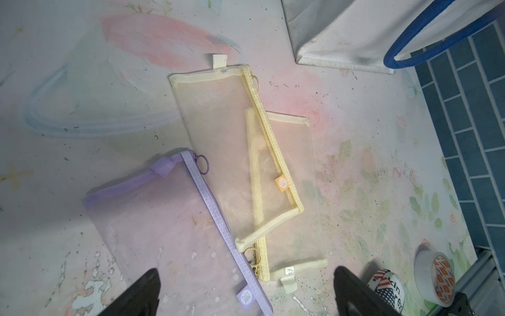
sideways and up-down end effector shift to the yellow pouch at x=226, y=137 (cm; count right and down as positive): (-2.9, -1.3)
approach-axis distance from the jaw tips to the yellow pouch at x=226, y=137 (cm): 17.9
